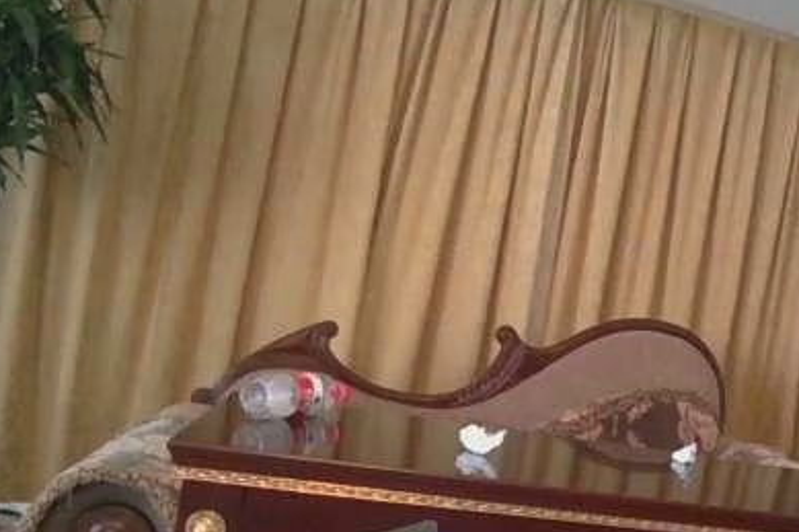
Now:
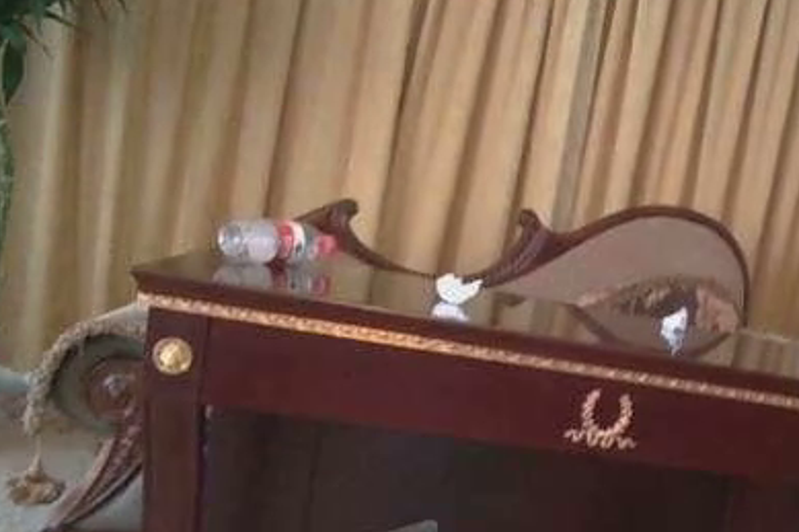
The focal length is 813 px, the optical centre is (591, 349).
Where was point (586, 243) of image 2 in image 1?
[565, 358]
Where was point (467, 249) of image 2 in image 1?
[441, 364]
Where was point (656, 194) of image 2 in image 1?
[626, 303]
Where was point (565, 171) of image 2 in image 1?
[538, 284]
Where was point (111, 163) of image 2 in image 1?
[79, 286]
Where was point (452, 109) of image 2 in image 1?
[426, 227]
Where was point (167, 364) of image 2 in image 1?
out of view
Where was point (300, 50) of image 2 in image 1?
[275, 171]
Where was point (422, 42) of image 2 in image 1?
[396, 162]
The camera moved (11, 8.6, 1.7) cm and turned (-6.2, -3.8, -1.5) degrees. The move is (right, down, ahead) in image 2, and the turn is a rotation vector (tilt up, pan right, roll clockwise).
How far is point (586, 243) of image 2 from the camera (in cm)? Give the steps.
Same point in image 1: (565, 358)
Lens distortion: small
With the camera's turn undone = (565, 358) rotated by (6.2, 3.8, 1.5) degrees = (620, 270)
Parallax in x = 620 - 586 = 34 px
Pixels from centre = 620 - 591 = 29 px
Depth = (focal length * move right - pixels from centre * move ahead) / parallax = (813 * 11 - 29 * 1.7) / 34 = (8943 - 49.3) / 34 = 8893.7 / 34 = 261.6 cm
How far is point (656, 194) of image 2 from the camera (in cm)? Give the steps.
Same point in image 1: (626, 303)
Lens distortion: small
With the camera's turn undone = (626, 303) rotated by (6.2, 3.8, 1.5) degrees = (683, 215)
Parallax in x = 683 - 656 = 27 px
Pixels from centre = 683 - 591 = 92 px
Depth = (focal length * move right - pixels from centre * move ahead) / parallax = (813 * 11 - 92 * 1.7) / 27 = (8943 - 156.4) / 27 = 8786.6 / 27 = 325.4 cm
